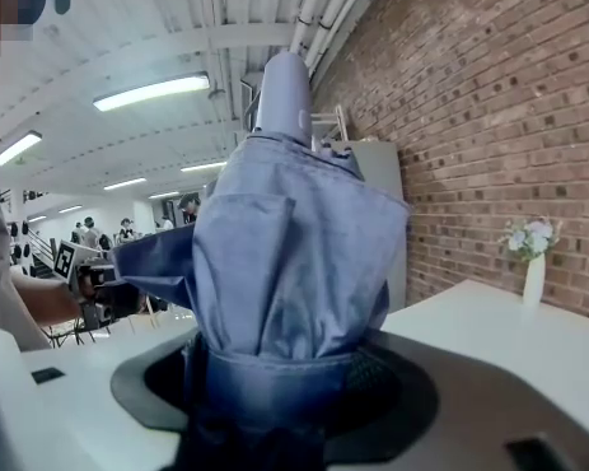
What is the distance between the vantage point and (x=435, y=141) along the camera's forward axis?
0.827 metres

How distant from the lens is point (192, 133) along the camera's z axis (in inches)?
114.92

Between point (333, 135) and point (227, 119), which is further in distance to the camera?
point (227, 119)

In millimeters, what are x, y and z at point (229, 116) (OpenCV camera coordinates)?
(-1052, -2009, 2775)

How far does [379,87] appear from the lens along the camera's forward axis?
1052 millimetres

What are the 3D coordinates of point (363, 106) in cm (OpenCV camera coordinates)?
(54.6, -97.3, 127.2)

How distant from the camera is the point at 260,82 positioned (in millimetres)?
1721

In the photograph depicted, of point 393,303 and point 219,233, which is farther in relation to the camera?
point 393,303

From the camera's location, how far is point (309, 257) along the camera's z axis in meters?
0.075

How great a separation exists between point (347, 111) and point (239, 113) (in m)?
2.108

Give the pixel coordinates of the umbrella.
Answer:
[289, 246]

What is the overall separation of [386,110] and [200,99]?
240.8 centimetres

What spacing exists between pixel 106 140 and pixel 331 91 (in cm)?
364.5

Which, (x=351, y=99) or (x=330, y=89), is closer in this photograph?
(x=351, y=99)

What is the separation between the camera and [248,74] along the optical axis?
1.688m

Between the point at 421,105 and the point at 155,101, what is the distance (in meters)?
2.887

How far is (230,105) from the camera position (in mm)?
2457

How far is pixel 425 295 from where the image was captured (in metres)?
1.067
